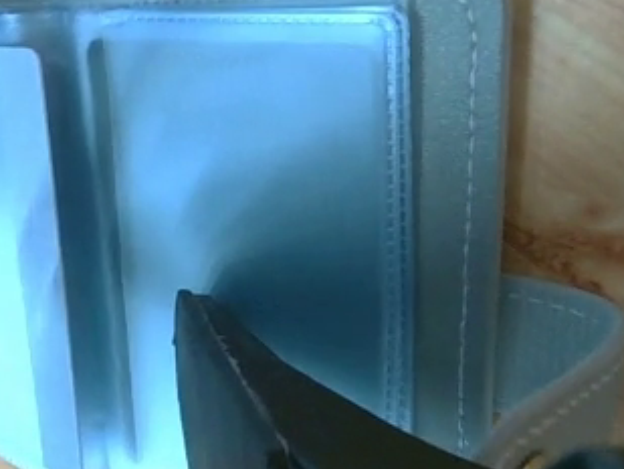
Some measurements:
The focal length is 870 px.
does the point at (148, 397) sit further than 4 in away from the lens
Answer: yes
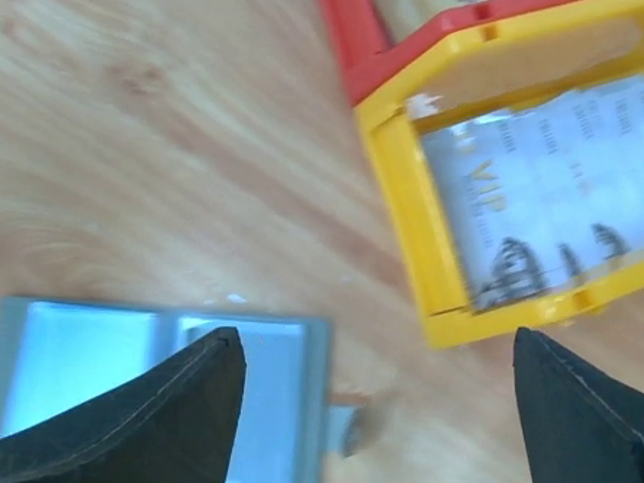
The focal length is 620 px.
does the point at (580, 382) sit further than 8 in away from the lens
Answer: no
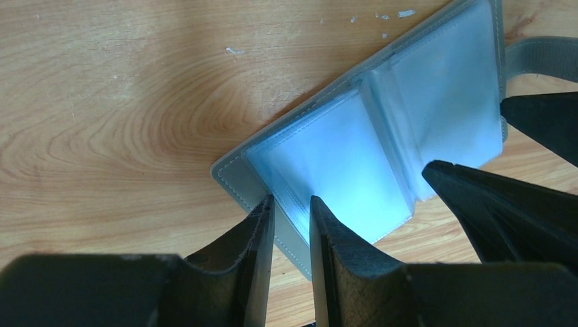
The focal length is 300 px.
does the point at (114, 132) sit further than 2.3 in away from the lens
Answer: yes
